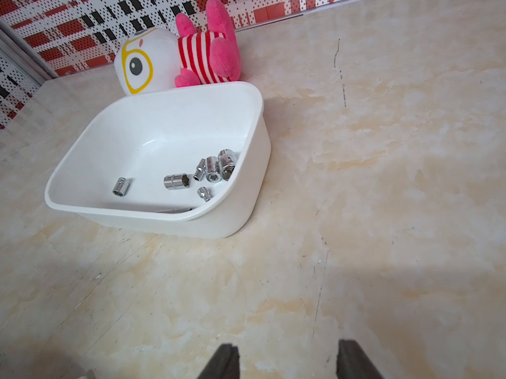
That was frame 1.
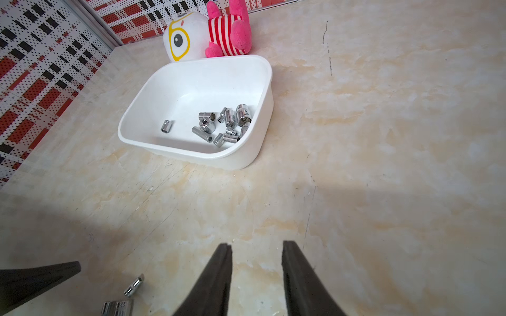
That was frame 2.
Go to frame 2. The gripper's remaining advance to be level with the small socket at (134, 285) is 6.8 centimetres.
